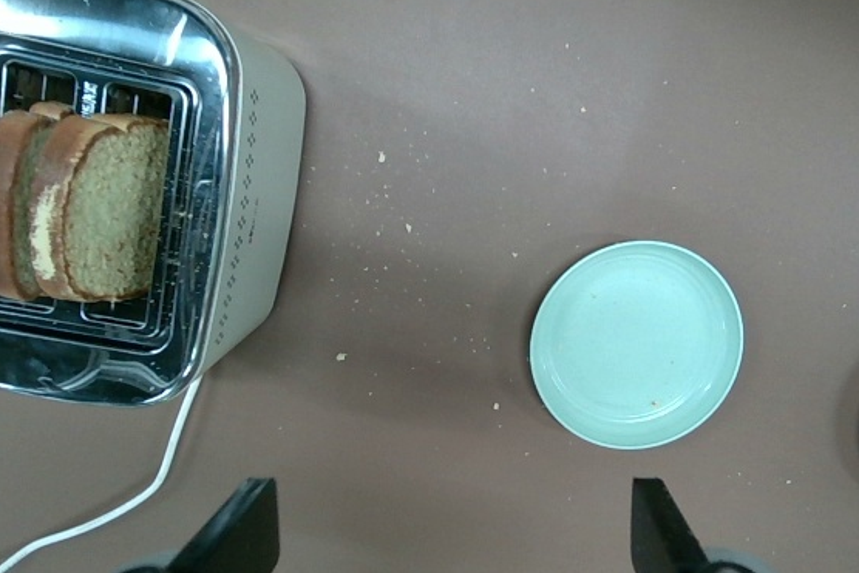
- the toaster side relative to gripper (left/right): Left
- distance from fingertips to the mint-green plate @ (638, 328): 0.423 metres
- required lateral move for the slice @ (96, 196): Left
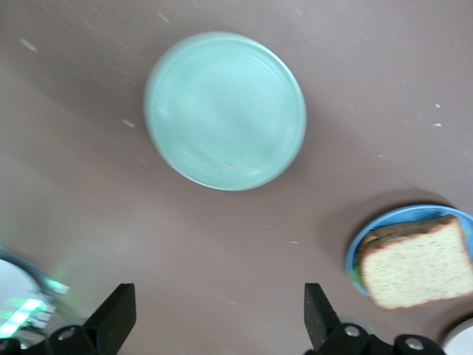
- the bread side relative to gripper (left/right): Right
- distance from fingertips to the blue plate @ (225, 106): 0.264 metres
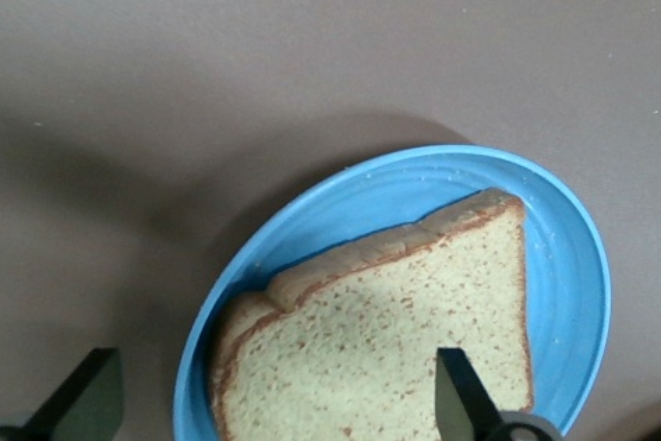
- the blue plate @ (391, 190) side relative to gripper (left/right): Right
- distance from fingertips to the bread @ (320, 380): 0.060 metres
